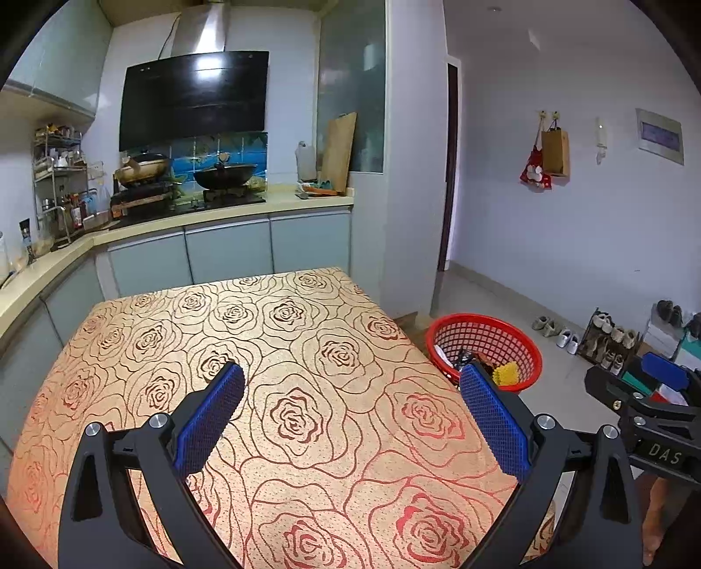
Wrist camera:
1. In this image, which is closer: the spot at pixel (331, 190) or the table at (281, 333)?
table at (281, 333)
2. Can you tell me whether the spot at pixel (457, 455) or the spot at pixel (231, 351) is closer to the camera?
spot at pixel (457, 455)
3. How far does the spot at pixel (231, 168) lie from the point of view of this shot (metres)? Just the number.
1.012
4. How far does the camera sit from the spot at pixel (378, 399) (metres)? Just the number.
0.296
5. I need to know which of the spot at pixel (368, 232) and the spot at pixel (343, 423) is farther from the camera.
spot at pixel (368, 232)
